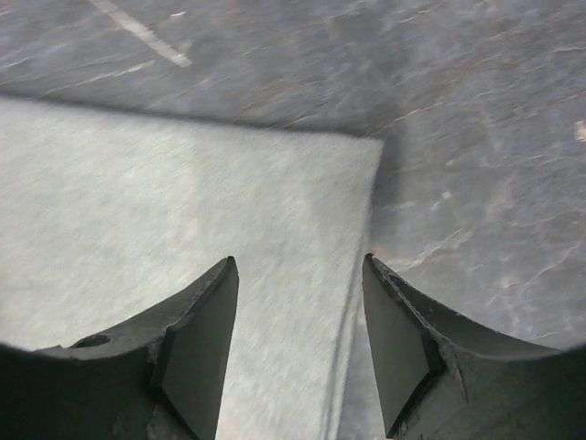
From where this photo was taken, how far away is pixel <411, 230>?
0.210 metres
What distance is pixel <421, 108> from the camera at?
0.196 metres
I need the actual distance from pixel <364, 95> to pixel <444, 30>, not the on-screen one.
0.048 metres
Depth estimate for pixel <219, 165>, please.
0.214 metres
